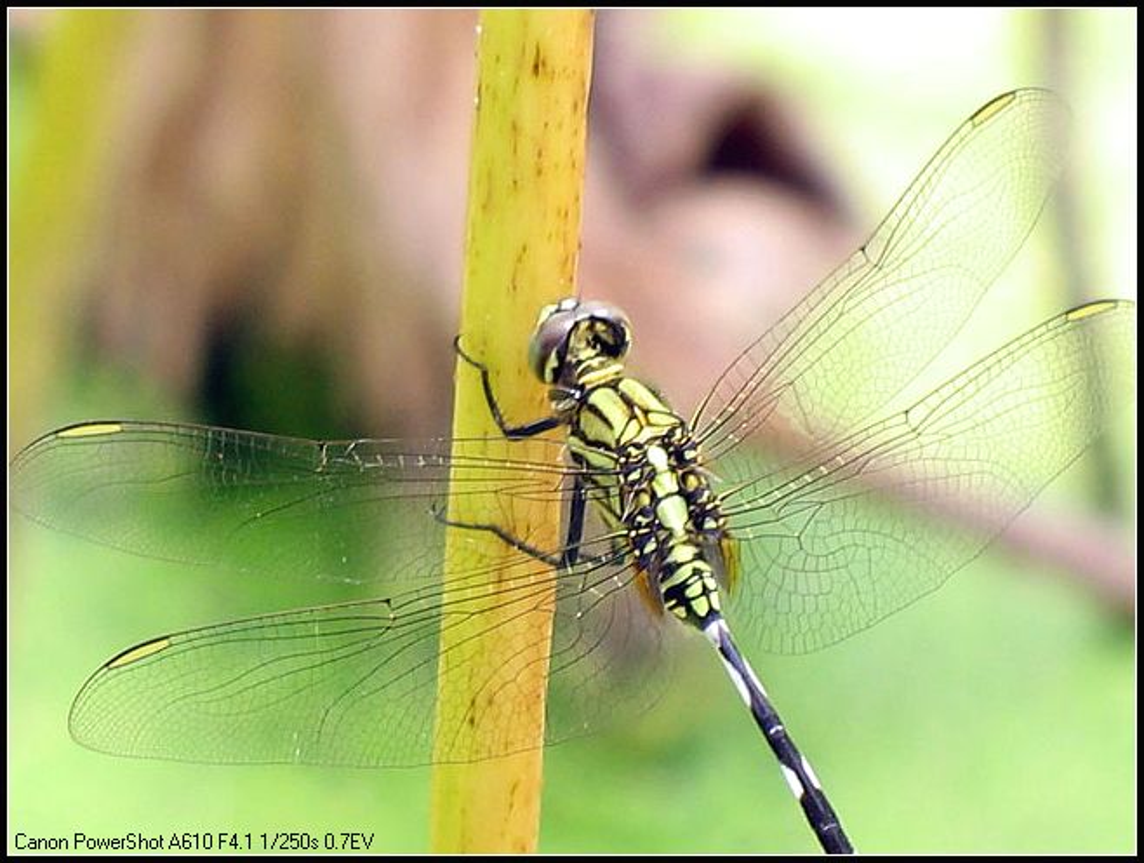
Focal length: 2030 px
Q: I need to know: is the dragonfly over 6.5 centimetres from the camera? True or false?
A: true
Q: Tell me the distance from the viewpoint to the spot at pixel <585, 535>.
A: I'd say 12.4 centimetres.
Q: does the spot at pixel <703, 454> sit further than 30 centimetres away from the lens
True or false?
A: false
Q: The spot at pixel <861, 714> vs the spot at pixel <579, 634>: how much deeper into the scene is the first?
A: 6.5 centimetres.
Q: Roughly how far is the dragonfly @ <628, 498> from the spot at pixel <585, 535> in the actual scene?
A: Best guess: 0.5 centimetres.
